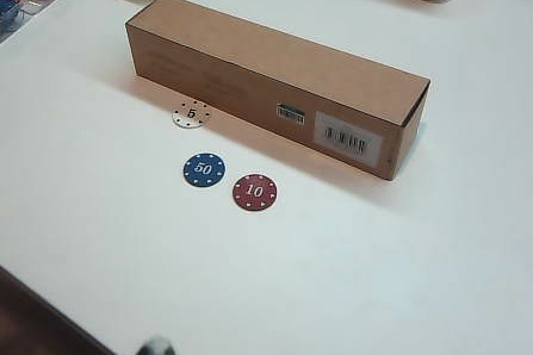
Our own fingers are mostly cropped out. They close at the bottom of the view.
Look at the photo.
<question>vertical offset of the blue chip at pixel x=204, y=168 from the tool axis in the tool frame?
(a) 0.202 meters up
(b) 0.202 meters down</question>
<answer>b</answer>
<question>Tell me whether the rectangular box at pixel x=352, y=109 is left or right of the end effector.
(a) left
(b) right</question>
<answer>b</answer>
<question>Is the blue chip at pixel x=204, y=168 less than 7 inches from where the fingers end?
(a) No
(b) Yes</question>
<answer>a</answer>
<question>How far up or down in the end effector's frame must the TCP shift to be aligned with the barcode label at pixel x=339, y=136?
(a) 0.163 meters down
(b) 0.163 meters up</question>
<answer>a</answer>
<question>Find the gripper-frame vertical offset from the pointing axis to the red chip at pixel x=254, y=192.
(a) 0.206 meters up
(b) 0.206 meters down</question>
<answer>b</answer>
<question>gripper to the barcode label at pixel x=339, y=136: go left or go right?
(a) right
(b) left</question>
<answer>a</answer>
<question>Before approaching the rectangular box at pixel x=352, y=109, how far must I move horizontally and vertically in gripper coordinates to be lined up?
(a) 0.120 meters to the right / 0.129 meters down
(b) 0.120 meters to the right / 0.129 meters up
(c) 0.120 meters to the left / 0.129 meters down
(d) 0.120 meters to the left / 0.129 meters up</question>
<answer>a</answer>
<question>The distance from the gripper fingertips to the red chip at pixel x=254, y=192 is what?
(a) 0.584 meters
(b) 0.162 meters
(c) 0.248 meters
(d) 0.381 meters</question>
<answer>d</answer>
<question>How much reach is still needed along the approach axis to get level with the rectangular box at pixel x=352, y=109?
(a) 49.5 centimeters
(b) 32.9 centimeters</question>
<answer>b</answer>
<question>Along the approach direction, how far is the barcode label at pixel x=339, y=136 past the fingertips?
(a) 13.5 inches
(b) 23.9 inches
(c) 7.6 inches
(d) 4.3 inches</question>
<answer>a</answer>
